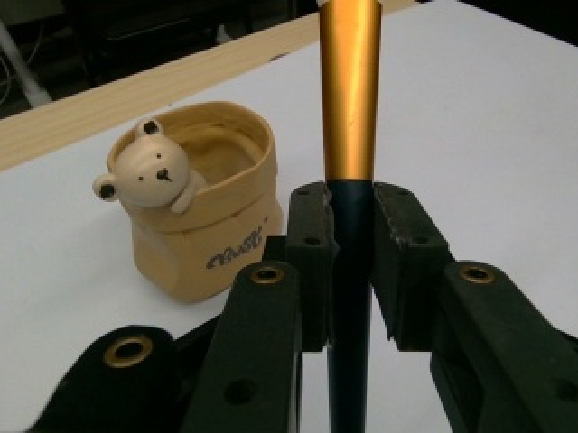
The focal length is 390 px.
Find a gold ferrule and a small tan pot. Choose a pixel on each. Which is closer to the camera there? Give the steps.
Gold ferrule: at (353, 112), depth ≈ 8.8 cm
Small tan pot: at (197, 244), depth ≈ 18.1 cm
Compare the depths: 8.8 < 18.1
Answer: gold ferrule
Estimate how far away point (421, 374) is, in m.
0.195
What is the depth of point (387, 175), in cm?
28.6
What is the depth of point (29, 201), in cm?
25.7
